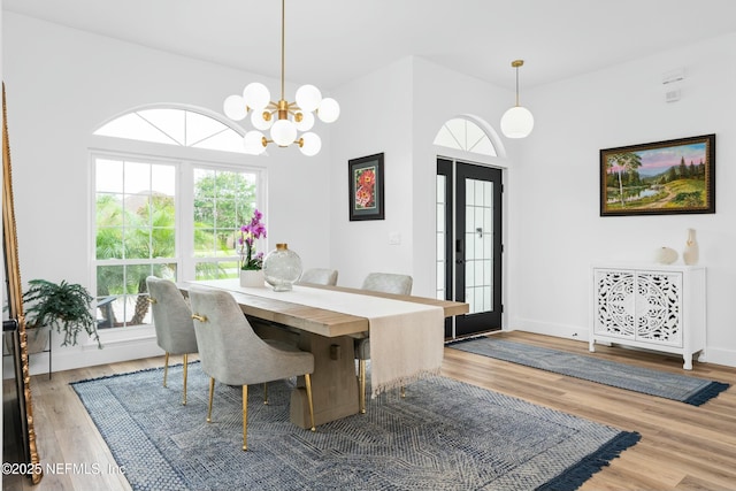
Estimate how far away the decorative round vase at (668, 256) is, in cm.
425.0
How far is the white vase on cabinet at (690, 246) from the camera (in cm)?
418.0
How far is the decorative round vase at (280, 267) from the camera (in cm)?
320.3
